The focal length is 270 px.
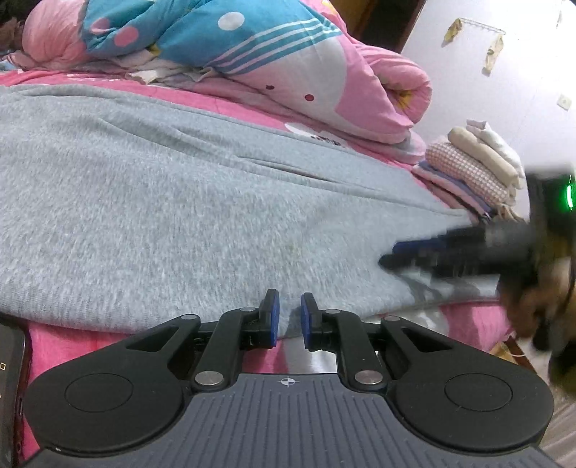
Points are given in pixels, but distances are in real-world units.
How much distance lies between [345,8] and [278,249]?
3.026m

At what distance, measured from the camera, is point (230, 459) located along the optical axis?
0.037m

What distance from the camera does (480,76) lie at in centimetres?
129.0

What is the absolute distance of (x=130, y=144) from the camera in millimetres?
211

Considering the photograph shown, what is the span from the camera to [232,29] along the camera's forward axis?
0.458 meters

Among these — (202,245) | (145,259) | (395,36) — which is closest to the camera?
(145,259)

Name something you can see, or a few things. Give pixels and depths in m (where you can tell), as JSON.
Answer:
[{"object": "bed", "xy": [230, 94], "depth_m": 0.573}, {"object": "pink bedsheet", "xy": [61, 346]}]

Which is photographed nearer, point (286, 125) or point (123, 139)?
point (123, 139)

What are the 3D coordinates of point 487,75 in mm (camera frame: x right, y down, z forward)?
(1384, -1119, 1233)

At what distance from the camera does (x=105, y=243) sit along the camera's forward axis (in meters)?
0.126

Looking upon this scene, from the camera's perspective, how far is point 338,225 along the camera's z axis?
0.851 ft

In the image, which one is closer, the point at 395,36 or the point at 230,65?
the point at 230,65

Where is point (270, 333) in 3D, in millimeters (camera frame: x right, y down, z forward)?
(-7, 35, 93)

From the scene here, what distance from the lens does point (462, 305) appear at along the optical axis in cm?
25.3

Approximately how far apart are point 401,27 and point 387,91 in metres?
2.017

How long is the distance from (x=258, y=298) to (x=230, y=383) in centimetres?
9.4

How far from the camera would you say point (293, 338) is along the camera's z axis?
14.5 cm

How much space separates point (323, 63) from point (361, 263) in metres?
0.489
